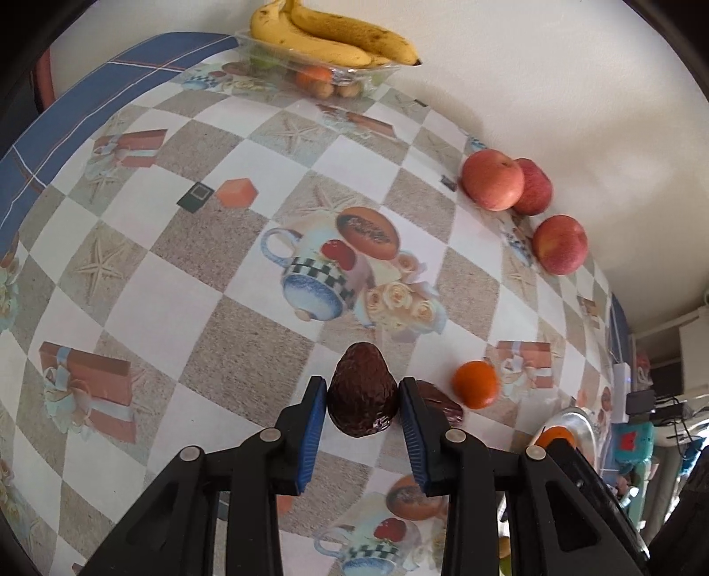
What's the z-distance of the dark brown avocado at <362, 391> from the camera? 10.4 centimetres
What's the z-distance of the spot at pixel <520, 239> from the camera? 27.5 centimetres
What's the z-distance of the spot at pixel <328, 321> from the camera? 16.7 centimetres
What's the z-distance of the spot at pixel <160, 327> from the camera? 12.7 centimetres
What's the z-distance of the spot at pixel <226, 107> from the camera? 17.9 centimetres
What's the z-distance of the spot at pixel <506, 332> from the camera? 21.6 centimetres
